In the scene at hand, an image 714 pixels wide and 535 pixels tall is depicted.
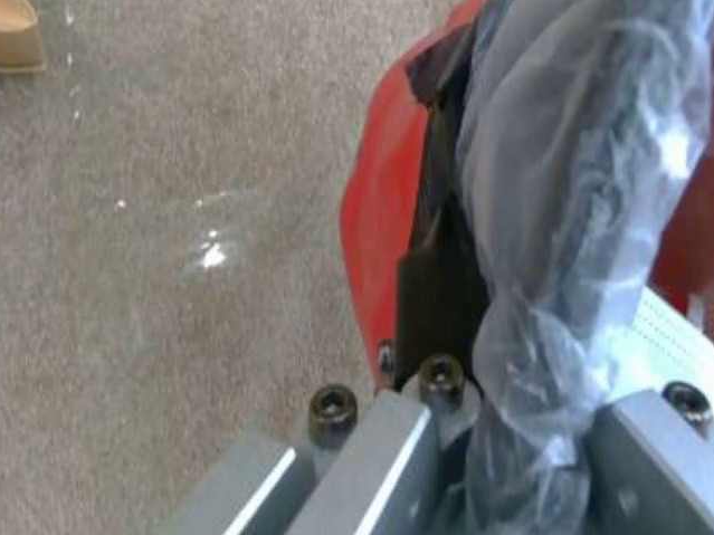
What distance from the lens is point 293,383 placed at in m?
0.39

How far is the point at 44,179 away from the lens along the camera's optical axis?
36.6 cm

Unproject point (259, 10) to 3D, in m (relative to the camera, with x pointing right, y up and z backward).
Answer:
(-0.074, 0.150, -0.427)

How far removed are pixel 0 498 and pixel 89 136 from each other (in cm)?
17.1

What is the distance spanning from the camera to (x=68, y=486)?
0.34m

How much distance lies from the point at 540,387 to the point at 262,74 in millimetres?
371

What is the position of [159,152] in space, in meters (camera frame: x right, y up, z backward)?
(-0.135, 0.060, -0.390)

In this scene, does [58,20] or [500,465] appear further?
[58,20]

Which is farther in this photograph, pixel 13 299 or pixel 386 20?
pixel 386 20

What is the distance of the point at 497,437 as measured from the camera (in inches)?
3.52

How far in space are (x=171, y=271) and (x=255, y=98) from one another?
11.4 centimetres

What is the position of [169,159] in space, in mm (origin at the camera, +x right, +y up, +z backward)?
(-128, 57, -391)

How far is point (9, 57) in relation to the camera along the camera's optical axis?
0.35 metres

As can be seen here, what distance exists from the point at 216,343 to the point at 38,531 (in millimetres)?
123

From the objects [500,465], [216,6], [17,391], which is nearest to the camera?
[500,465]

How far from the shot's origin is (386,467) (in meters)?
0.09

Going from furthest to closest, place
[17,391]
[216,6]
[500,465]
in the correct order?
[216,6] > [17,391] > [500,465]

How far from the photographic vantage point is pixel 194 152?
1.303 ft

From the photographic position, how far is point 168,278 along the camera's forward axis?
378mm

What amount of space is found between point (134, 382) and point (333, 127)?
0.20 metres

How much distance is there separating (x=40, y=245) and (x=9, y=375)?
6.1cm

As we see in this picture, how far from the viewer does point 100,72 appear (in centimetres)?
38.7
